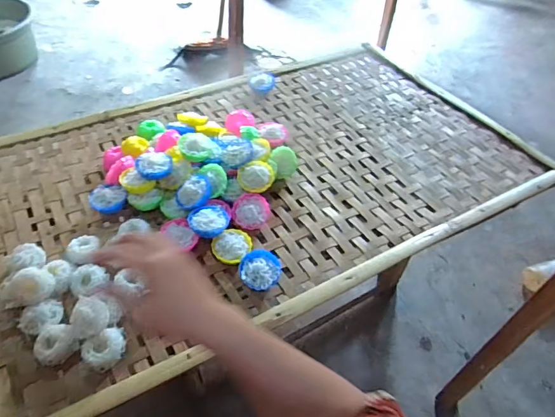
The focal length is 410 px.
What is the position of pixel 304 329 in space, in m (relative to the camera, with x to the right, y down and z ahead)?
(0.059, 0.265, 0.895)

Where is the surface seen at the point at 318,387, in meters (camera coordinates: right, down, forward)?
(0.039, 0.168, 0.384)

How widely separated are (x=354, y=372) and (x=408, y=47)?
158.6 centimetres

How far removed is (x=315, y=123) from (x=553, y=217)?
724 millimetres

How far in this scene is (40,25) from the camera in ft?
5.917

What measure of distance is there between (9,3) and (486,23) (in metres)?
2.023

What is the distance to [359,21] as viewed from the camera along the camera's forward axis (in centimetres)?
182.9

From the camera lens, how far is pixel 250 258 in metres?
0.623

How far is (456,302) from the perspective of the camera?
97.6cm

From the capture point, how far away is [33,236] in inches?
26.51

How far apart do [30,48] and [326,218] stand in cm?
153.8

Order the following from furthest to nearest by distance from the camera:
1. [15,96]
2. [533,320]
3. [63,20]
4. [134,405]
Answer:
[63,20] → [15,96] → [134,405] → [533,320]

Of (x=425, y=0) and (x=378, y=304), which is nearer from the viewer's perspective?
(x=378, y=304)

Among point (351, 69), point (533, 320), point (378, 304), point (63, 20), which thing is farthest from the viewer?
point (63, 20)

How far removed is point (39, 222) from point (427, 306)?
33.02 inches

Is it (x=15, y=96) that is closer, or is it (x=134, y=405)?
(x=134, y=405)

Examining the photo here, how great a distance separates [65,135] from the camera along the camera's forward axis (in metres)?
0.847

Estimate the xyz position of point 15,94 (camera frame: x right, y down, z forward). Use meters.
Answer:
(-0.966, -0.420, 1.504)

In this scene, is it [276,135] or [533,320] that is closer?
[533,320]

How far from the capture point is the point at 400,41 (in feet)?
6.337

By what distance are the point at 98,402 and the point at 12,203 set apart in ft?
1.347

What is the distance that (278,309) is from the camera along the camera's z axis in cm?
59.7

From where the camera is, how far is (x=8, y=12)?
1638 mm
